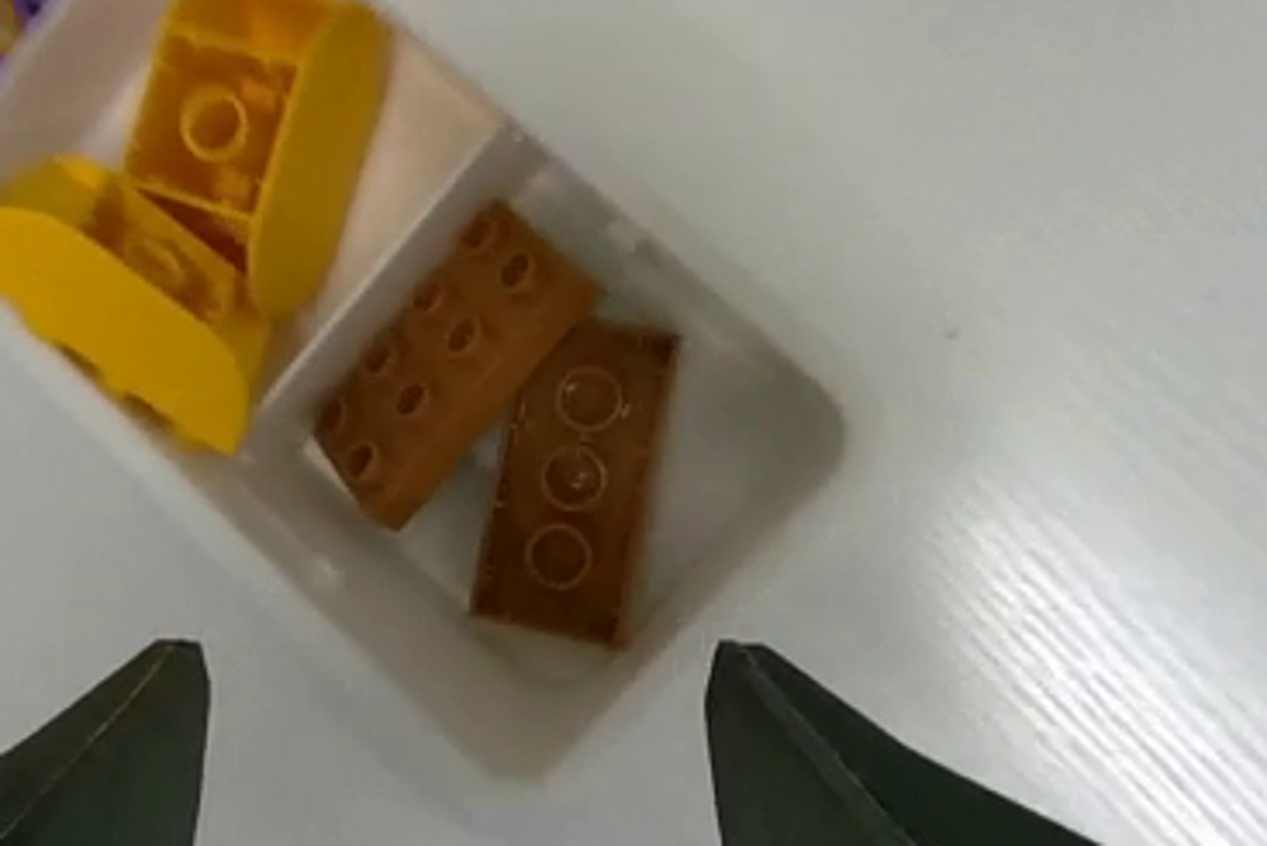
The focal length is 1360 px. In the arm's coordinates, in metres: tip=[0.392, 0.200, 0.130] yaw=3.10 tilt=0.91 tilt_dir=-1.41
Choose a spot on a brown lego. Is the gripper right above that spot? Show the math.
Brown lego: pixel (505, 295)
Where the gripper would land: (621, 598)
Error right in the picture ≈ -0.019 m
Error up in the picture ≈ 0.059 m
Picture right, in the arm's axes = (cos(yaw), sin(yaw)) = (cos(3.10), sin(3.10)) = (-0.999, 0.042)
Picture up, in the arm's axes = (-sin(yaw), cos(yaw)) = (-0.042, -0.999)
Move = error right × picture right + error up × picture up = -0.019 × (-0.999, 0.042) + 0.059 × (-0.042, -0.999) = (0.017, -0.060) m
Goal = tip + move = (0.392, 0.200) + (0.017, -0.060) = (0.409, 0.140) m
Distance to move = √(0.017² + (-0.060)²) = 0.062 m
Lined up (within 0.02 m)? 0.062 ≥ 0.02, so no
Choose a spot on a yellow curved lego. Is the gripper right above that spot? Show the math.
Yellow curved lego: pixel (98, 271)
Where the gripper would land: (621, 598)
Error right in the picture ≈ -0.081 m
Error up in the picture ≈ 0.060 m
Picture right, in the arm's axes = (cos(yaw), sin(yaw)) = (cos(3.10), sin(3.10)) = (-0.999, 0.042)
Picture up, in the arm's axes = (-sin(yaw), cos(yaw)) = (-0.042, -0.999)
Move = error right × picture right + error up × picture up = -0.081 × (-0.999, 0.042) + 0.060 × (-0.042, -0.999) = (0.078, -0.063) m
Goal = tip + move = (0.392, 0.200) + (0.078, -0.063) = (0.470, 0.137) m
Distance to move = √(0.078² + (-0.063)²) = 0.100 m
Lined up (within 0.02 m)? 0.100 ≥ 0.02, so no
